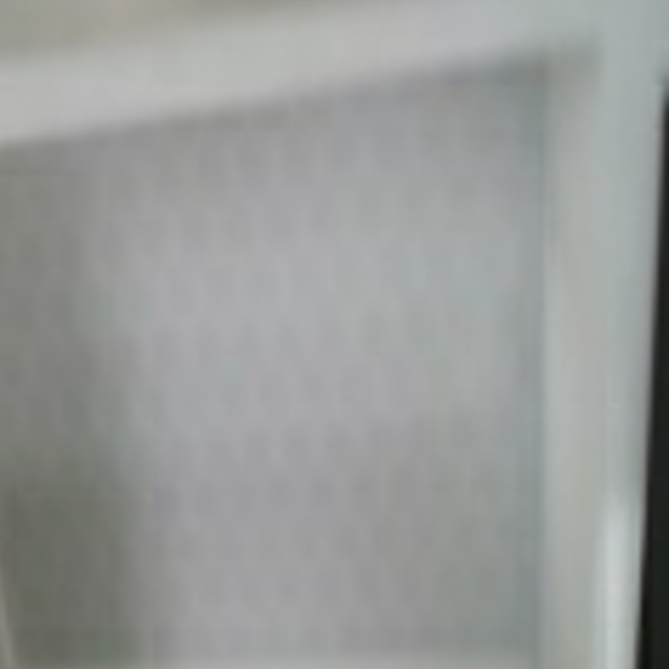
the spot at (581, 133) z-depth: 10 cm
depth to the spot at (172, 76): 9 cm
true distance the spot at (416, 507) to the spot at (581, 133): 6 cm
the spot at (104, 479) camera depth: 15 cm
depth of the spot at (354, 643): 16 cm
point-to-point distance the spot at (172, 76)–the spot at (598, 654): 6 cm
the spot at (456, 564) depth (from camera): 15 cm
